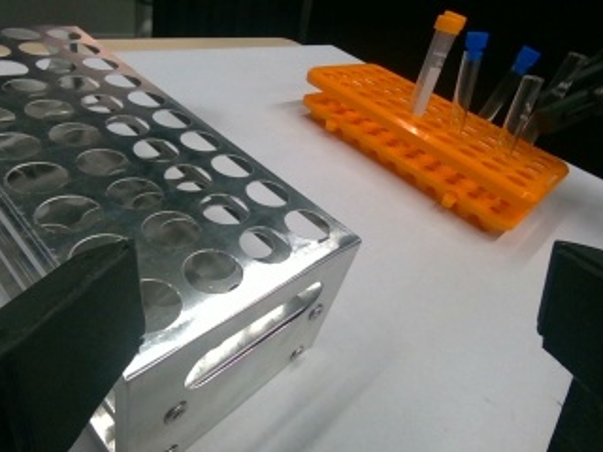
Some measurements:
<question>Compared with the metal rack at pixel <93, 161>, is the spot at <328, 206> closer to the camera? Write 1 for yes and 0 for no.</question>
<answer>0</answer>
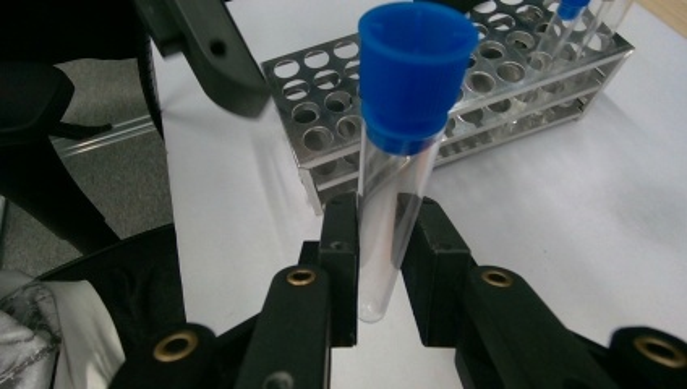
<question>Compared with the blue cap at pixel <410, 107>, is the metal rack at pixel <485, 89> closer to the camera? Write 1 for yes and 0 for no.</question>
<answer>0</answer>
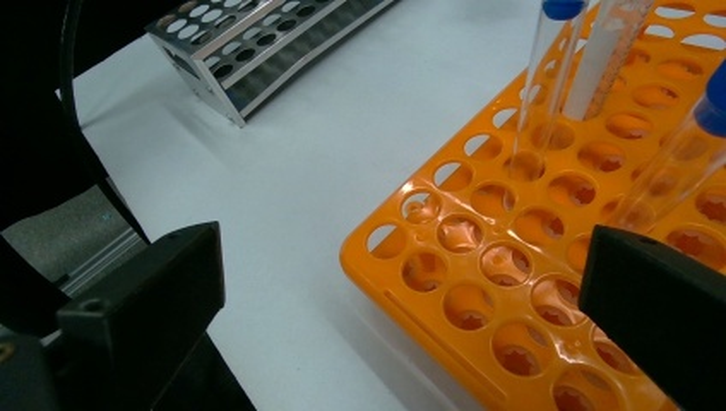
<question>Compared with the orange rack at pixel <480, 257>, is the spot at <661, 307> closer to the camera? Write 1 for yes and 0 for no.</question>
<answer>1</answer>
